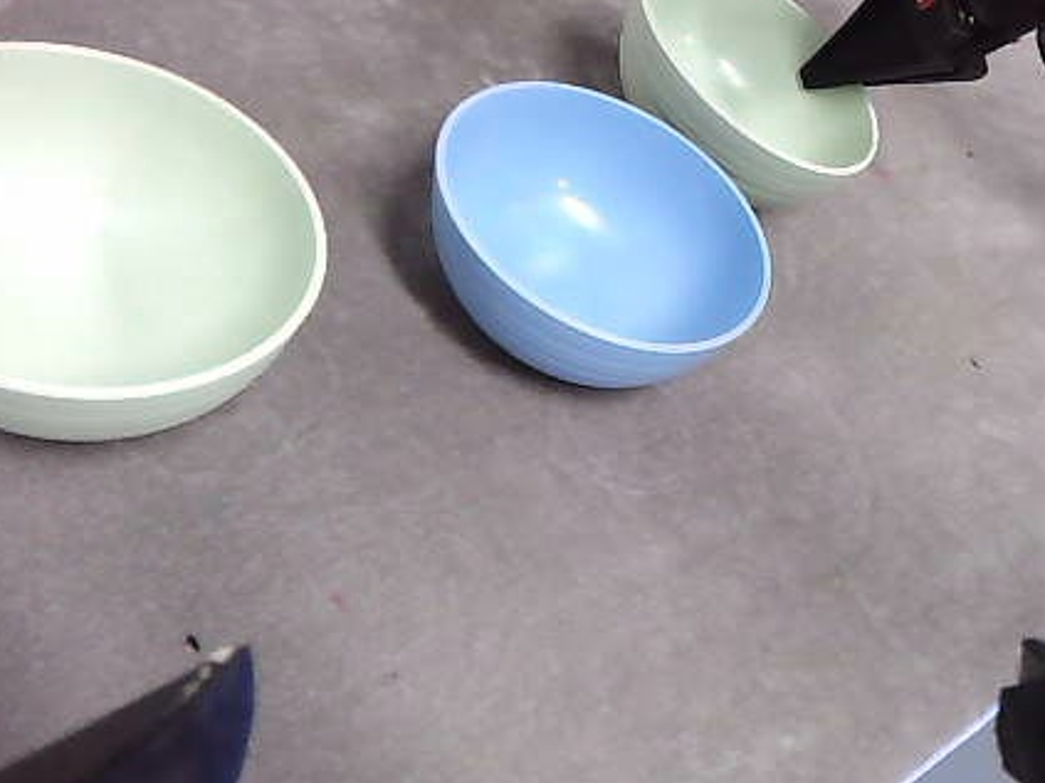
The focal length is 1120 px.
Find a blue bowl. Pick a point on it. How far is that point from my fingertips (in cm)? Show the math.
Where the fingertips would meet: pixel (635, 682), depth: about 13.3 cm
Blue bowl: pixel (599, 233), depth: about 48.3 cm
Forward = object depth - fingertip depth = 48.3 - 13.3 = 35.0 cm
Right of the fingertips: about -1.6 cm
Down from the fingertips: about -12.3 cm
Distance = sqrt(forward^2 + right^2 + down^2) = sqrt(35.0^2 + (-1.6)^2 + (-12.3)^2) = 37.1 cm
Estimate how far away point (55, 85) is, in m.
0.356
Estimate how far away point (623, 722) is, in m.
0.363
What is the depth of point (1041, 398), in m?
0.570
